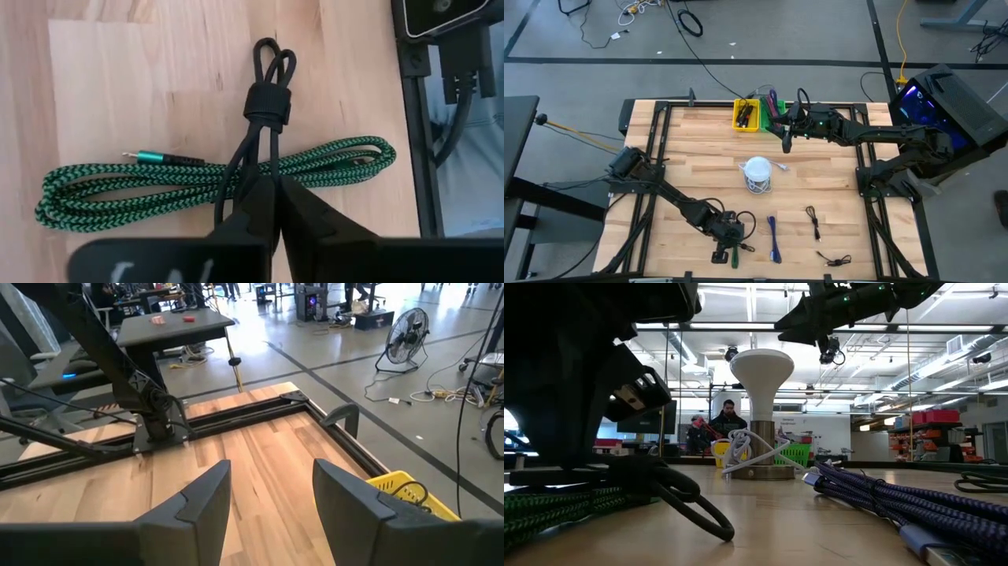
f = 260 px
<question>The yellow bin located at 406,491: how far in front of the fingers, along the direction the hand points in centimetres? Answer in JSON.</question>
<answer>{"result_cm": 21.7}</answer>
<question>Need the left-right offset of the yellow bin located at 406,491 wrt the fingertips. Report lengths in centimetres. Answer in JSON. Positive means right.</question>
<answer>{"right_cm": 21.7}</answer>
